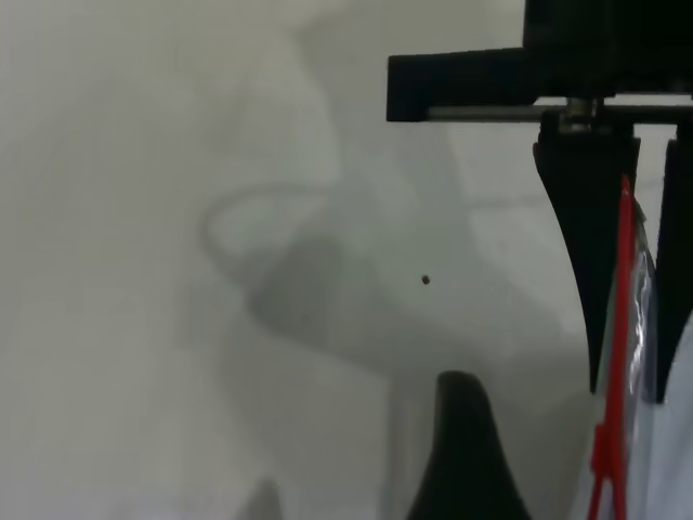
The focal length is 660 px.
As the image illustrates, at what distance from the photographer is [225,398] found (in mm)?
275

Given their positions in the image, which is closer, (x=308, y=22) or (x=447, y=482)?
(x=447, y=482)

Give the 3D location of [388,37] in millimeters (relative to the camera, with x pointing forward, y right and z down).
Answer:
(378, 19, -131)

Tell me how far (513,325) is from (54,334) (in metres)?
0.205

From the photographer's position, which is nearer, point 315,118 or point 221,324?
point 221,324

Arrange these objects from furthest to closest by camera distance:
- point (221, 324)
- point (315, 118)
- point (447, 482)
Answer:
point (315, 118) → point (221, 324) → point (447, 482)

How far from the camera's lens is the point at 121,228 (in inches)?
11.65

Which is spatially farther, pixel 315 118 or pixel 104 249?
pixel 315 118

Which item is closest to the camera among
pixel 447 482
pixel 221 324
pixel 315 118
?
pixel 447 482

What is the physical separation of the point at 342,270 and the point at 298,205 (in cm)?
3.9

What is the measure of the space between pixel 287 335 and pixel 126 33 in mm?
178

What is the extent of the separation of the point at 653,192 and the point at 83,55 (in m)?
0.307

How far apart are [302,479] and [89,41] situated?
0.771 feet

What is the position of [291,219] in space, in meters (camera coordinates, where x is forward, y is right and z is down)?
(0.317, -0.030, -0.023)

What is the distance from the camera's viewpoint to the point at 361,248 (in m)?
0.319

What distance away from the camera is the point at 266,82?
1.134 ft

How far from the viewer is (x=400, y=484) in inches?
3.50

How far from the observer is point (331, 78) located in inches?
14.05

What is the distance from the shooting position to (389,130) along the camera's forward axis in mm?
352

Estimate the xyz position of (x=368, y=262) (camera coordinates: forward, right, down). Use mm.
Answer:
(316, 7, -3)

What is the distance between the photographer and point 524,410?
0.305 meters

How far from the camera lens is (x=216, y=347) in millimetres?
283
